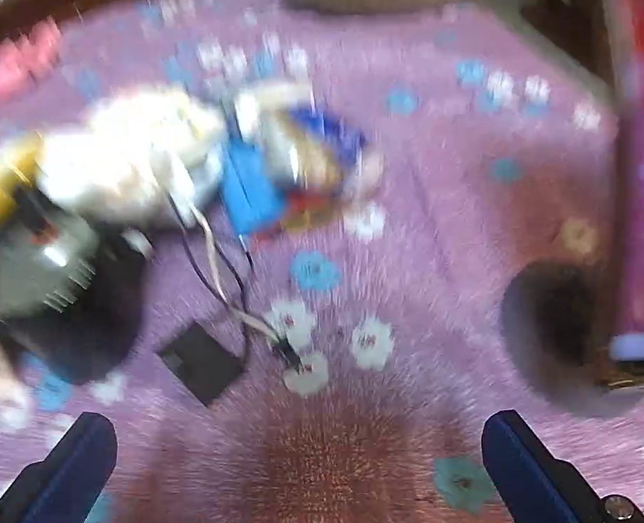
camera to point <206, 464> longer than camera to point <523, 279>?
no
Judging from the image, how far is point <612, 411> from point <206, 464>?
6.4 inches
What's the camera depth reading for point <472, 66>?
12.8 inches
If you measured from the camera, would point <612, 411> or point <162, 321> be closer?
point <612, 411>
